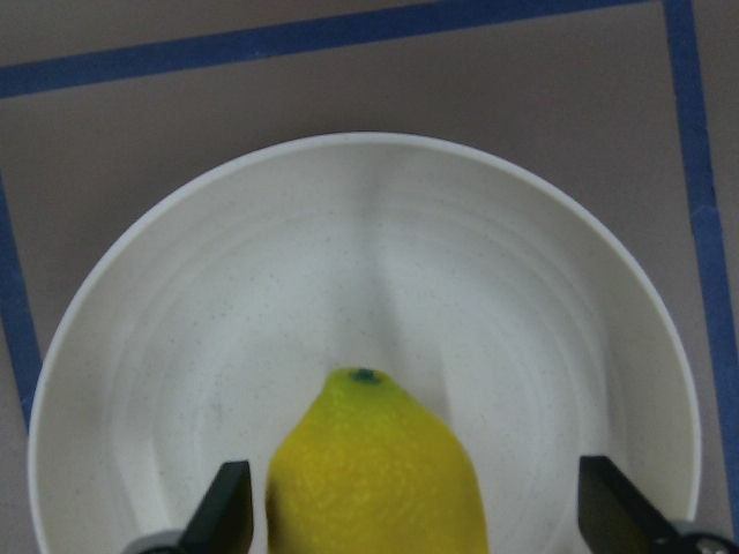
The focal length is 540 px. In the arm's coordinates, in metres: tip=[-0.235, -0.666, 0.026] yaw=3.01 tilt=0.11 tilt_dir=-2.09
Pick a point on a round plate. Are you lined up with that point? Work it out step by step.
Round plate: pixel (417, 259)
Spot straight below the gripper: (411, 470)
Error right in the picture ≈ 0.005 m
Error up in the picture ≈ 0.063 m
Picture right, in the arm's axes = (cos(yaw), sin(yaw)) = (cos(3.01), sin(3.01)) = (-0.991, 0.131)
Picture up, in the arm's axes = (-sin(yaw), cos(yaw)) = (-0.131, -0.991)
Move = error right × picture right + error up × picture up = 0.005 × (-0.991, 0.131) + 0.063 × (-0.131, -0.991) = (-0.013, -0.062) m
Goal = tip + move = (-0.235, -0.666) + (-0.013, -0.062) = (-0.248, -0.728) m
Length of the move = √((-0.013)² + (-0.062)²) = 0.063 m
Lined up (within 0.02 m)? 0.063 ≥ 0.02, so no
